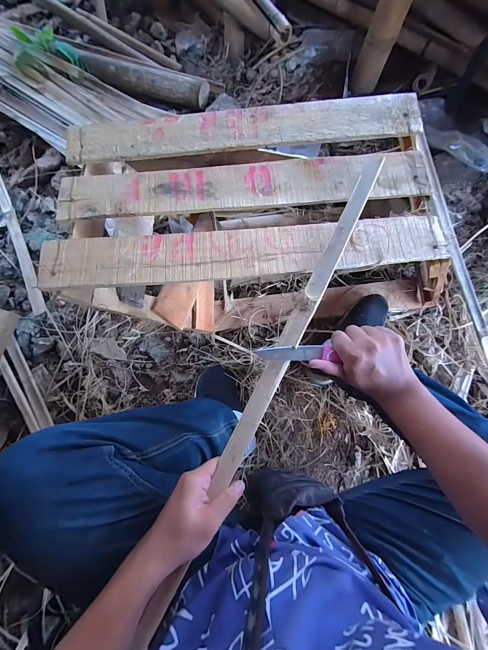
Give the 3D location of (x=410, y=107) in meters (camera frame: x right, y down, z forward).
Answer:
(0.284, -0.372, 0.473)

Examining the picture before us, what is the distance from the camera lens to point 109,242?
1.348 feet

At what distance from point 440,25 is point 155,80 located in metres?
0.884

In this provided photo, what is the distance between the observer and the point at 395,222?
0.430 meters

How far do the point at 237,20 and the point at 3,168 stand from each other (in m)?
0.930

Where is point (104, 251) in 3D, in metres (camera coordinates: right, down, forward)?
(-0.206, -0.109, 0.409)

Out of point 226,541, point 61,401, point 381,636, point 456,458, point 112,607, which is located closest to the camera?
point 381,636

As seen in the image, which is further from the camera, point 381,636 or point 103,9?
point 103,9

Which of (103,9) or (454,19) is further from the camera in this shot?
(103,9)

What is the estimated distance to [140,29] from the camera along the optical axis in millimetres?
1097

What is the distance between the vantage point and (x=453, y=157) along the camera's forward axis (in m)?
0.796

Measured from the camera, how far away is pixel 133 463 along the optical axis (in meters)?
0.361

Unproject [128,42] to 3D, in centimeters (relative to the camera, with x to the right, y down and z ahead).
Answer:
(-42.7, -104.1, 101.9)

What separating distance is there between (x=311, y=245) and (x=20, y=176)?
3.516 ft

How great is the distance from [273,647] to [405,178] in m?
0.598

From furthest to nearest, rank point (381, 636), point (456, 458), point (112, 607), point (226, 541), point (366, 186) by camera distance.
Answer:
point (366, 186), point (226, 541), point (456, 458), point (112, 607), point (381, 636)

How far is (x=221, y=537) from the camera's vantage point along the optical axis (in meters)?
0.391

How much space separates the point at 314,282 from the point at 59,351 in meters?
0.708

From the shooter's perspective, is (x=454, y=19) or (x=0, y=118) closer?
(x=454, y=19)

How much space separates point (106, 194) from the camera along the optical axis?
17.50 inches

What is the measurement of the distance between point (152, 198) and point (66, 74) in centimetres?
91.8

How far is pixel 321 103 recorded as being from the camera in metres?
0.475

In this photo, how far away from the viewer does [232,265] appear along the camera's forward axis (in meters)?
0.407
